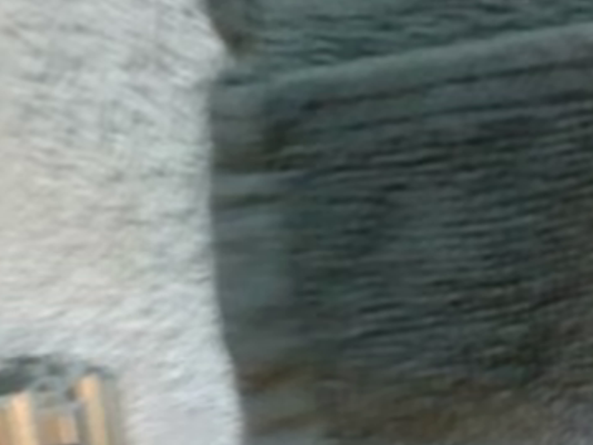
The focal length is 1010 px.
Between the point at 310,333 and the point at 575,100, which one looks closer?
the point at 575,100

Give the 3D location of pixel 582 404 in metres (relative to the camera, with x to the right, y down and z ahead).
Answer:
(0.044, 0.028, 0.152)

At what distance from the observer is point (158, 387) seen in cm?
18.7

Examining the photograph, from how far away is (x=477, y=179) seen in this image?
14.7cm

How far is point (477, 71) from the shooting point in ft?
0.465

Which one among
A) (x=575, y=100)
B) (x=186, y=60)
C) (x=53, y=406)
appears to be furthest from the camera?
(x=53, y=406)

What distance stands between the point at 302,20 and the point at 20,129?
57 mm

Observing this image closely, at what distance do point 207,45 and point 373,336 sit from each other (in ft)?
0.174

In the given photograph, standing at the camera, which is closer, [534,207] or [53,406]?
[534,207]

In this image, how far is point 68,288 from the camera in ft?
0.609

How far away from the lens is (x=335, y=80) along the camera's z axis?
0.491ft

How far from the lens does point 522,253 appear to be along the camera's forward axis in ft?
0.485

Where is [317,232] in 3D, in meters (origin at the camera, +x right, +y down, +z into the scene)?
(0.003, 0.002, 0.159)

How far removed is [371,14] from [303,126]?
20 millimetres

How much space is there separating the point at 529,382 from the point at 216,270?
56mm

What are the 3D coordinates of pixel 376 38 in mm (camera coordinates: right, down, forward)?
(12, -27, 147)

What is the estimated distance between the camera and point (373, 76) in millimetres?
147

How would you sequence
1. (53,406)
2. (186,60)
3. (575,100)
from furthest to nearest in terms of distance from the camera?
(53,406) → (186,60) → (575,100)

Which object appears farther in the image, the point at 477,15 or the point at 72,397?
the point at 72,397

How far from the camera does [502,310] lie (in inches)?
5.99

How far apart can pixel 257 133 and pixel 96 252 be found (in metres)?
0.041

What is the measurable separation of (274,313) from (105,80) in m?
0.047

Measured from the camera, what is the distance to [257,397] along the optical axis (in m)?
0.174
